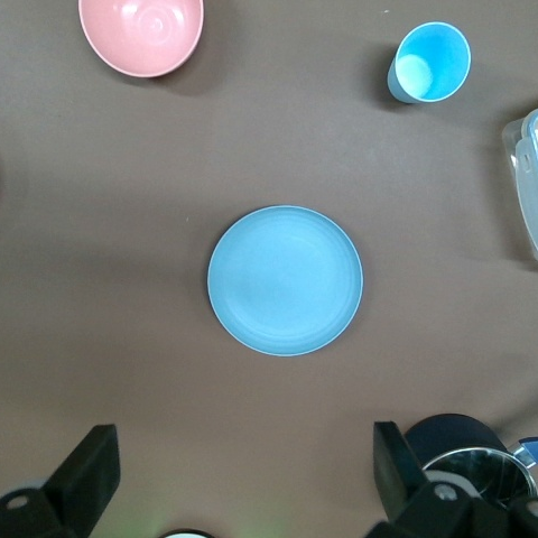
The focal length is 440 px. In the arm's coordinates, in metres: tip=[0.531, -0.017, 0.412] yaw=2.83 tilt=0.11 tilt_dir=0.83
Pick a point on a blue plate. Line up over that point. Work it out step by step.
Blue plate: pixel (285, 268)
Where the gripper would land: (279, 247)
Offset right in the image ≈ 0.008 m
Offset up in the image ≈ -0.027 m
Image right, in the arm's axes = (cos(yaw), sin(yaw)) = (cos(2.83), sin(2.83)) = (-0.952, 0.307)
Image up, in the arm's axes = (-sin(yaw), cos(yaw)) = (-0.307, -0.952)
Move = offset right · image right + offset up · image up = 0.008 · (-0.952, 0.307) + (-0.027) · (-0.307, -0.952) = (0.001, 0.028) m
Goal = tip + move = (0.531, -0.017) + (0.001, 0.028) = (0.532, 0.011) m
Length of the move = √(0.001² + 0.028²) = 0.028 m
Lined up already (within 0.02 m)? 0.028 ≥ 0.02, so no
